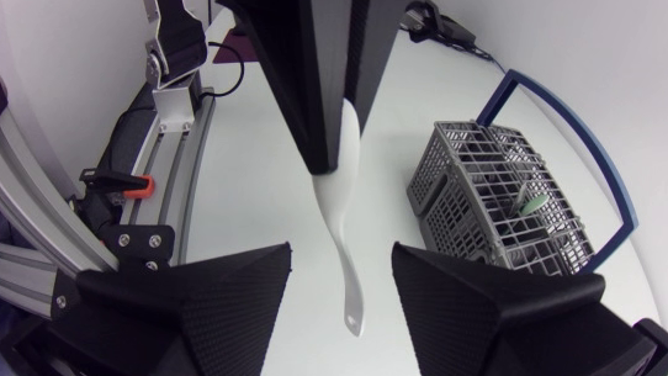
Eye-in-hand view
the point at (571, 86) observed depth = 544 millimetres
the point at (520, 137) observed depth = 311 millimetres
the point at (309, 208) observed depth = 346 millimetres
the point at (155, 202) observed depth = 276 millimetres
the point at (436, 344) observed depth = 64 millimetres
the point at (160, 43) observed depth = 272 millimetres
